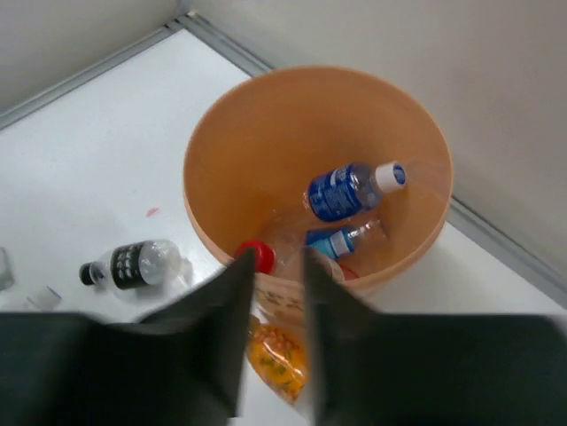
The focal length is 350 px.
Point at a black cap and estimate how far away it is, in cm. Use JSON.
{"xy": [85, 270], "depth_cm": 47.7}
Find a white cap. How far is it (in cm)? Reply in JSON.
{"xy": [388, 175], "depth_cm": 36.3}
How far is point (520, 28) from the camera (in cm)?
33.7
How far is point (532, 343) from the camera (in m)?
0.032
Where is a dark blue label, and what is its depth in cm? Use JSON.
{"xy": [333, 200], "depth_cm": 40.5}
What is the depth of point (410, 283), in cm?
49.0
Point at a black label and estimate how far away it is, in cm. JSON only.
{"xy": [125, 261], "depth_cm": 45.5}
